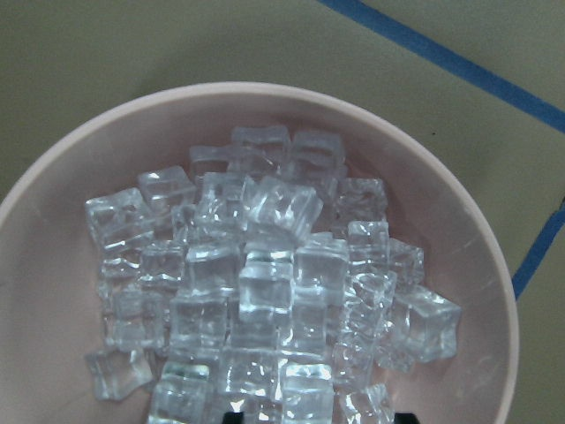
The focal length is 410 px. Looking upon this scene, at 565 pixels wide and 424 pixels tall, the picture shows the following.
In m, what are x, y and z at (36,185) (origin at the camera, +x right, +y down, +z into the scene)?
(-0.085, -0.009, 0.141)

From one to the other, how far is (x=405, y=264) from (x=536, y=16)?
0.510 feet

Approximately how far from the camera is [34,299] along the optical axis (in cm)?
17.3

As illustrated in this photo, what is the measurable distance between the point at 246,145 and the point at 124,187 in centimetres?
6.1

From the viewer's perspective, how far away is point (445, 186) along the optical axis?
0.140 meters

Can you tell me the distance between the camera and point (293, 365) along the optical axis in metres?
0.190

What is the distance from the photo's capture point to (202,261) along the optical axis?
18.2 cm

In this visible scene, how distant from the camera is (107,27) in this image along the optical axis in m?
0.221

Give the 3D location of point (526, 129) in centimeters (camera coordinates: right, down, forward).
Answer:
(13.7, -4.6, 22.9)

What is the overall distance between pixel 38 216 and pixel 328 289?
0.121 m

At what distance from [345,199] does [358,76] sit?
8.2cm

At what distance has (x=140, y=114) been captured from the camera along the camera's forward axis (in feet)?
0.449

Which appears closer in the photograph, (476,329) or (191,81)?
(476,329)

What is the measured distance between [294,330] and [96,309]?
0.333ft

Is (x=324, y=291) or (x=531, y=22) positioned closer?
(x=324, y=291)

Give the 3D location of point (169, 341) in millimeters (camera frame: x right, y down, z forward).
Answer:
(-54, 62, 194)

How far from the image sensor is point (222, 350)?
0.622 ft

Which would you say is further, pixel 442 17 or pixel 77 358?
pixel 442 17

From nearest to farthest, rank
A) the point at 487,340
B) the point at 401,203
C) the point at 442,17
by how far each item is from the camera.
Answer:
the point at 487,340 < the point at 401,203 < the point at 442,17

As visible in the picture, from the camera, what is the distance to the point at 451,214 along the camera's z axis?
0.489 ft

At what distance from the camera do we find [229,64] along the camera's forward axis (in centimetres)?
22.4

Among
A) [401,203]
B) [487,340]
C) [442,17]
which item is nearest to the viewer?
[487,340]

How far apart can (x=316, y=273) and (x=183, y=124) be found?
0.084 m
